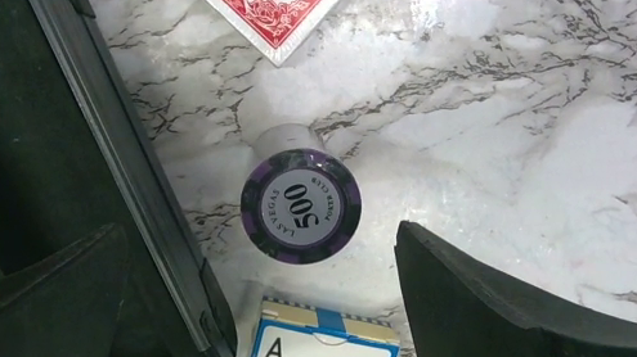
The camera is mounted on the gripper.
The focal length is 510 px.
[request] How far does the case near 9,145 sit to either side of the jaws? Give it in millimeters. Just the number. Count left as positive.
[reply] 98
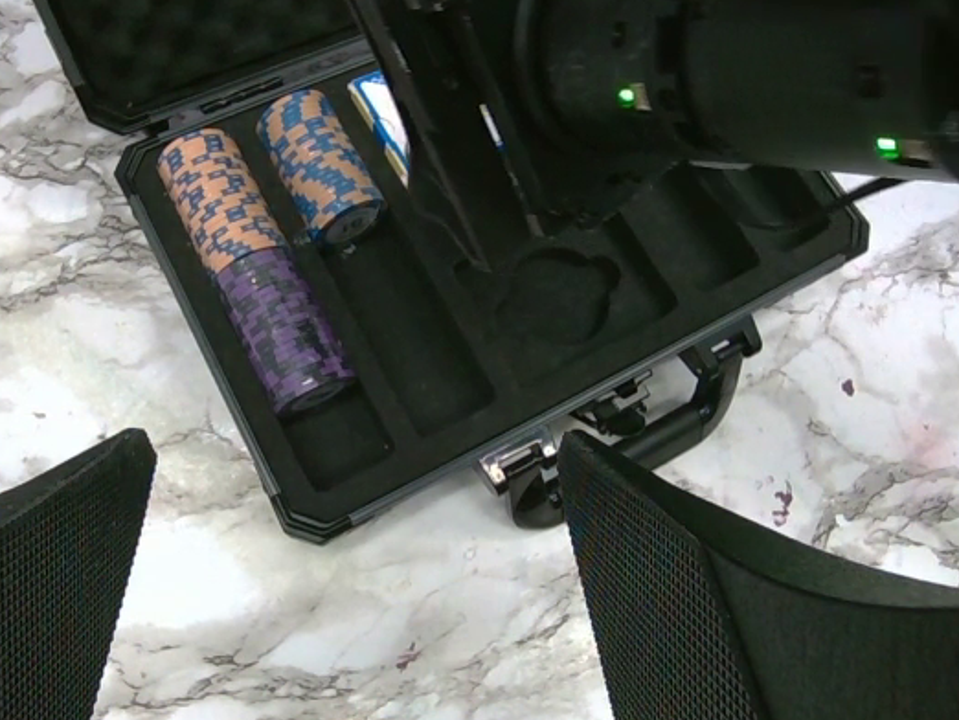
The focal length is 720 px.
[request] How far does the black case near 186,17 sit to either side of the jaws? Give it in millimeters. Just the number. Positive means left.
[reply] 90
